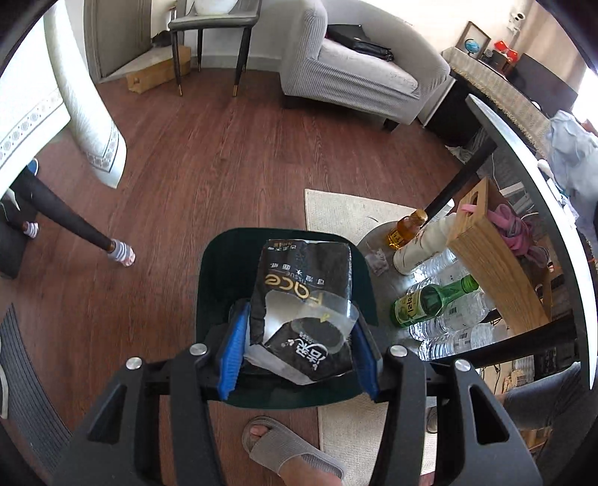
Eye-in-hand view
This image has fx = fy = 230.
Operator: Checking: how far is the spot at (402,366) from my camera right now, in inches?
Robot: Roughly 2.5 in
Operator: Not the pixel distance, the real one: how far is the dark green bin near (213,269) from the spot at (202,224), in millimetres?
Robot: Roughly 373 mm
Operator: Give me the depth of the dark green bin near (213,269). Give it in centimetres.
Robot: Roughly 26.6 cm
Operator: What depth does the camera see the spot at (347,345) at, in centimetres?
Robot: Roughly 9.5 cm
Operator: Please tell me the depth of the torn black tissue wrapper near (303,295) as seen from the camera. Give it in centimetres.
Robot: Roughly 10.6 cm
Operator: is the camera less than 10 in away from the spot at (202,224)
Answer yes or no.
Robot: No
